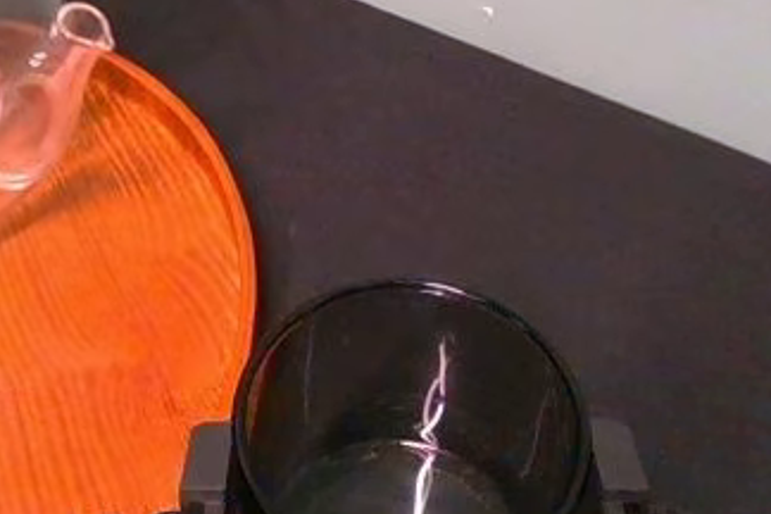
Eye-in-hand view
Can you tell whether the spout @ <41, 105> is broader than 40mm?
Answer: no
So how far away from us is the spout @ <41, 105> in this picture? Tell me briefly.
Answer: It's about 269mm away.
